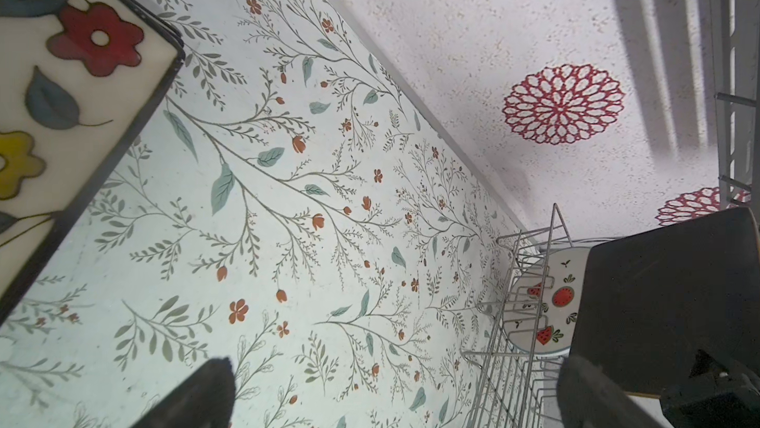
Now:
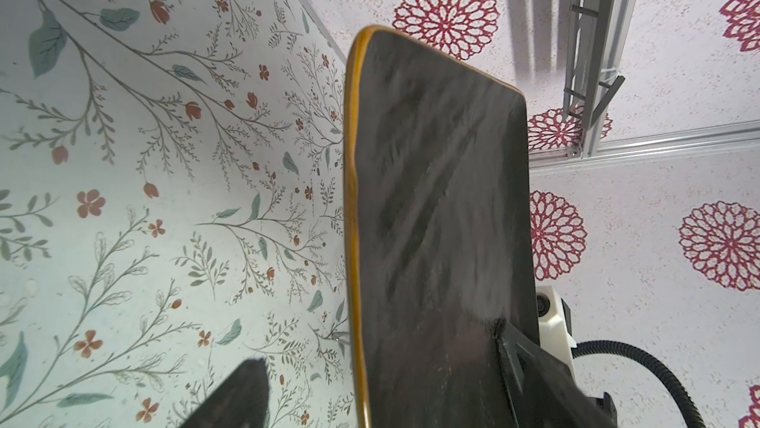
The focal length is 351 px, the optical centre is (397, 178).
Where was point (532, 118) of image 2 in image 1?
[680, 197]
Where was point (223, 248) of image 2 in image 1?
[334, 346]
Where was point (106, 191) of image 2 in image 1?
[250, 299]
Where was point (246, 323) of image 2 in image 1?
[350, 421]
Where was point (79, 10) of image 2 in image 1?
[244, 157]
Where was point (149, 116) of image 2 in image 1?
[285, 232]
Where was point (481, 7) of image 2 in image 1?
[601, 89]
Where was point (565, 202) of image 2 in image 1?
hidden
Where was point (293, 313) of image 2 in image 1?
[395, 412]
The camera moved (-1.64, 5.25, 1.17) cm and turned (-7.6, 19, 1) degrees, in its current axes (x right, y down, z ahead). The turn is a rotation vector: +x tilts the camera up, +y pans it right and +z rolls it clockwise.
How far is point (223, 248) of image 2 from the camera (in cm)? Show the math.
In image 1: (334, 346)
Lens distortion: small, but non-square pixels can throw off triangulation
Depth ≈ 31.1 cm
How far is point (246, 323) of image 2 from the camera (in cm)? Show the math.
In image 1: (350, 421)
Lens distortion: small, but non-square pixels can throw off triangulation
Depth ≈ 32.7 cm
